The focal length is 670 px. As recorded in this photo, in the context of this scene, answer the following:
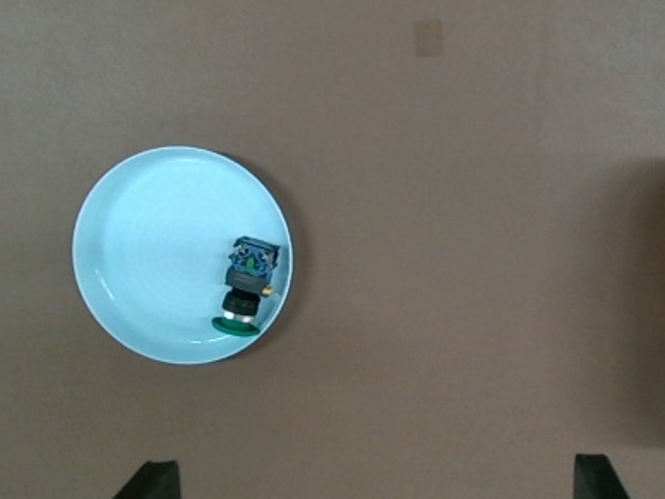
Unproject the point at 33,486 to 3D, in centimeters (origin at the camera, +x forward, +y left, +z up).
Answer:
(65.2, 26.8, -21.4)

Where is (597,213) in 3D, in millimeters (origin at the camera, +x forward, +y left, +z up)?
(539, -224, 30)

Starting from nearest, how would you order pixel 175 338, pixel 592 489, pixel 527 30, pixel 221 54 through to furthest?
1. pixel 592 489
2. pixel 527 30
3. pixel 221 54
4. pixel 175 338

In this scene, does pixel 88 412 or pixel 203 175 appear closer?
pixel 203 175

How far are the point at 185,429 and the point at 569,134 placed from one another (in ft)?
1.394

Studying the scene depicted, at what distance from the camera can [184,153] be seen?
0.569 m

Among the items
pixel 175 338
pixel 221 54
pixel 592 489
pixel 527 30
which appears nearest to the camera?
pixel 592 489

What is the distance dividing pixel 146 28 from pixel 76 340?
0.279 m

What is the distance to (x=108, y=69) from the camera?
1.907 ft

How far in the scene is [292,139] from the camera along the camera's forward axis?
1.862 ft

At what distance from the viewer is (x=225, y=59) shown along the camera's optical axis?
1.854ft

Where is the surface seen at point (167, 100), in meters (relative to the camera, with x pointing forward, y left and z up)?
(0.578, 0.138, 0.127)

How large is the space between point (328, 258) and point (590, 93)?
262mm

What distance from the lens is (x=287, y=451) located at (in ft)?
2.010

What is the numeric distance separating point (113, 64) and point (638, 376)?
20.61 inches

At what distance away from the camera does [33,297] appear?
24.53 inches

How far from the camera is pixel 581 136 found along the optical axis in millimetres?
531

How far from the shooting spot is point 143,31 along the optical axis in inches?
22.51

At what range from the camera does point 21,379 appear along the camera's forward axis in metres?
0.637

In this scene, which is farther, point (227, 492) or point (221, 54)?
point (227, 492)

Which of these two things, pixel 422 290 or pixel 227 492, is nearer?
pixel 422 290

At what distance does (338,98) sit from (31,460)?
0.429 meters

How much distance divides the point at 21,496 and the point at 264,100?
1.394 ft
